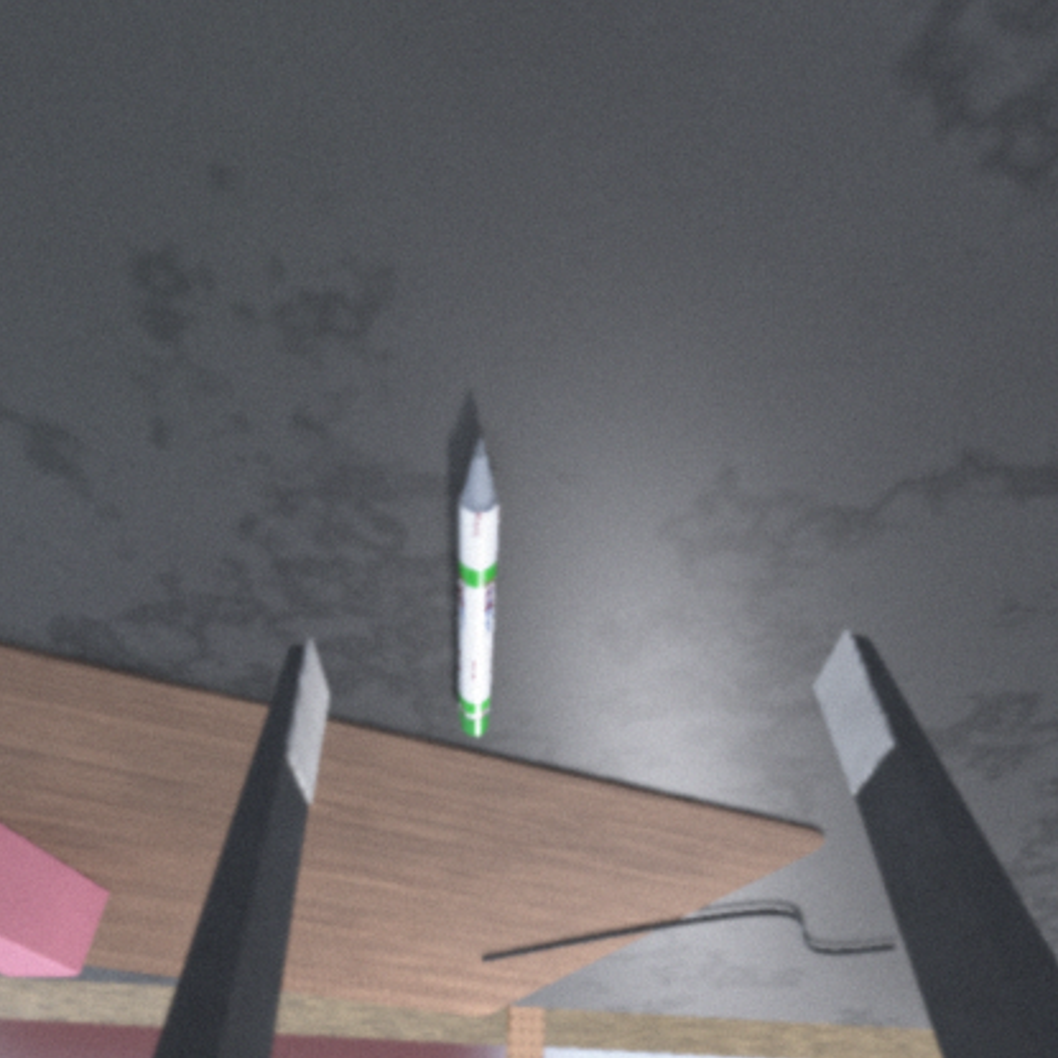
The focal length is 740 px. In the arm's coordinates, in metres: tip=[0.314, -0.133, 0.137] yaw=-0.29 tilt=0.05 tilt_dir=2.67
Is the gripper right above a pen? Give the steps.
Pen: at (478, 590)
Spot straight below the gripper: (564, 459)
Gap right in the picture ≈ -0.020 m
Gap up in the picture ≈ -0.036 m
Picture right, in the arm's axes = (cos(yaw), sin(yaw)) = (cos(-0.29), sin(-0.29)) = (0.958, -0.286)
Picture up, in the arm's axes = (-sin(yaw), cos(yaw)) = (0.286, 0.958)
Move = gap right * picture right + gap up * picture up = -0.020 * (0.958, -0.286) + (-0.036) * (0.286, 0.958) = (-0.029, -0.029) m
New position = tip + move = (0.314, -0.133) + (-0.029, -0.029) = (0.285, -0.162) m
Length of the move = sqrt((-0.029)^2 + (-0.029)^2) = 0.041 m
Lined up (within 0.02 m)? 0.041 >= 0.02, so no
